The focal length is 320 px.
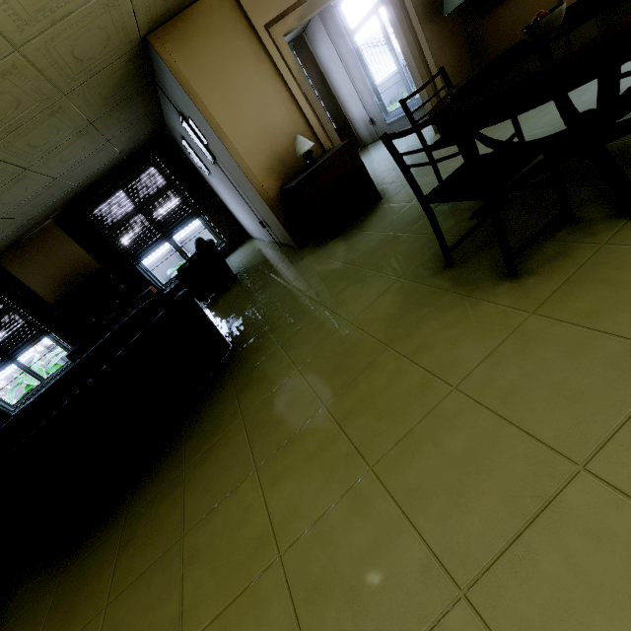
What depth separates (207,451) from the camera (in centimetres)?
212

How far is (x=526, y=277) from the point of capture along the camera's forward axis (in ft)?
5.29

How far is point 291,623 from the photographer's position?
1070 millimetres

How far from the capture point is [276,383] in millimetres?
2248

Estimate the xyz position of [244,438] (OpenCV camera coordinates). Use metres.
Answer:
(-0.45, 0.77, 1.99)

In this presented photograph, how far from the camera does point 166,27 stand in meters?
3.34

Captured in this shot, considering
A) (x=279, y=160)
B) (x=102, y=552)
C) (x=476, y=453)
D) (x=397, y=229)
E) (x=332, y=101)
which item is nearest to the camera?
(x=476, y=453)

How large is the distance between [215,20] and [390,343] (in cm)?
408

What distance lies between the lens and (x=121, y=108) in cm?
441

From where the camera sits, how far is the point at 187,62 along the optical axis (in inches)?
137

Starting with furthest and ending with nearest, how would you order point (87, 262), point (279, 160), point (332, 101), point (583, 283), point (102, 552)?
1. point (332, 101)
2. point (87, 262)
3. point (279, 160)
4. point (102, 552)
5. point (583, 283)

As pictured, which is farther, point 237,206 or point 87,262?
point 87,262

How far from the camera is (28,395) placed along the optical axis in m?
7.26

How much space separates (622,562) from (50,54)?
449cm

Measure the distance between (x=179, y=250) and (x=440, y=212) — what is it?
6534mm

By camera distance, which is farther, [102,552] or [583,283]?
[102,552]

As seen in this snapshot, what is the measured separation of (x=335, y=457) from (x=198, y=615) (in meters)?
0.82

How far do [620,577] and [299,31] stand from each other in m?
9.36

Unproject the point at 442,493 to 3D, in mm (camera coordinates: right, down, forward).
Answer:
(441, 620, 1099)

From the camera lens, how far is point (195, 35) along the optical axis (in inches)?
136

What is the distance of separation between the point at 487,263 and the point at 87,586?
2987 millimetres

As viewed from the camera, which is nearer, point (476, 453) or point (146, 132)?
point (476, 453)

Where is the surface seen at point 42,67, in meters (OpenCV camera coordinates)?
(-2.35, -2.14, 2.72)
